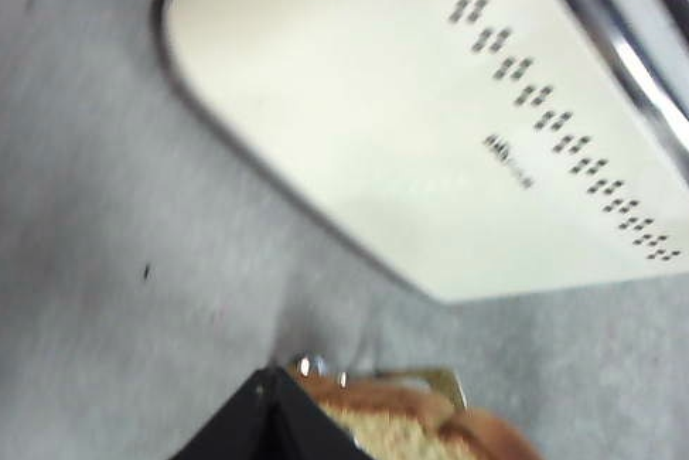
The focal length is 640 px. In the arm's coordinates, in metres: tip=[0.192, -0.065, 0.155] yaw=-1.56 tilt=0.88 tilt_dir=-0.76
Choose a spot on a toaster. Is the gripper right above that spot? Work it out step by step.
Toaster: pixel (427, 105)
Spot straight below the gripper: (14, 415)
Gap right in the picture ≈ 0.107 m
Gap up in the picture ≈ 0.112 m
Picture right, in the arm's axes = (cos(yaw), sin(yaw)) = (cos(-1.56), sin(-1.56)) = (0.011, -1.000)
Picture up, in the arm's axes = (-sin(yaw), cos(yaw)) = (1.000, 0.011)
Move = gap right × picture right + gap up × picture up = 0.107 × (0.011, -1.000) + 0.112 × (1.000, 0.011) = (0.113, -0.106) m
New position = tip + move = (0.192, -0.065) + (0.113, -0.106) = (0.305, -0.171) m
Distance to move = √(0.113² + (-0.106)²) = 0.155 m
Lined up (within 0.02 m)? 0.155 ≥ 0.02, so no
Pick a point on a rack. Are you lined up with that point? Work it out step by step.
Rack: pixel (443, 381)
Spot straight below the gripper: (14, 415)
Gap right in the picture ≈ 0.184 m
Gap up in the picture ≈ 0.014 m
Picture right, in the arm's axes = (cos(yaw), sin(yaw)) = (cos(-1.56), sin(-1.56)) = (0.011, -1.000)
Picture up, in the arm's axes = (-sin(yaw), cos(yaw)) = (1.000, 0.011)
Move = gap right × picture right + gap up × picture up = 0.184 × (0.011, -1.000) + 0.014 × (1.000, 0.011) = (0.016, -0.184) m
New position = tip + move = (0.192, -0.065) + (0.016, -0.184) = (0.208, -0.249) m
Distance to move = √(0.016² + (-0.184)²) = 0.185 m
Lined up (within 0.02 m)? 0.185 ≥ 0.02, so no
